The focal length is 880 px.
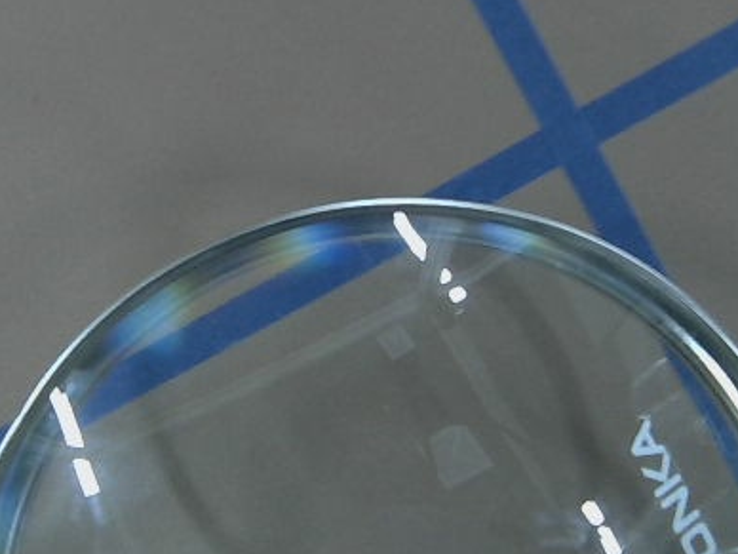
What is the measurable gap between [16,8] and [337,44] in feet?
0.258

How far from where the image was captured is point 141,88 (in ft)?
0.703

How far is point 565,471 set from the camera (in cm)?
22.0

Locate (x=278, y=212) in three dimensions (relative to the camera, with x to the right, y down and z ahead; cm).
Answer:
(-2.2, -1.6, 21.9)

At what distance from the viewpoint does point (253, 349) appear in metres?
0.218

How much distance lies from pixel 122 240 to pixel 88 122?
0.030 metres

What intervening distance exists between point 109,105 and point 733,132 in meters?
0.154

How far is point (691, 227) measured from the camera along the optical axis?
0.220m

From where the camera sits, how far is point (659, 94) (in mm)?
216

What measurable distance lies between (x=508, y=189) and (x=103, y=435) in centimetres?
11.6

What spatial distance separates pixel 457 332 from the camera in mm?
217

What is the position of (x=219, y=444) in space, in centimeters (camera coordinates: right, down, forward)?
(-3.7, 4.1, 21.8)

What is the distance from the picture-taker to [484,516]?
0.725 feet

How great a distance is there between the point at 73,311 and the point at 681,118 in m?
0.159

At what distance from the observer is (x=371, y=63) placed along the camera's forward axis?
0.702ft

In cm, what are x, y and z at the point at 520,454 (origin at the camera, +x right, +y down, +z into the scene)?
(3.7, 4.4, 22.0)

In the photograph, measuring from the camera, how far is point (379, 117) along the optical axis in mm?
216

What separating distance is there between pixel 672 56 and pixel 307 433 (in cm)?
12.9
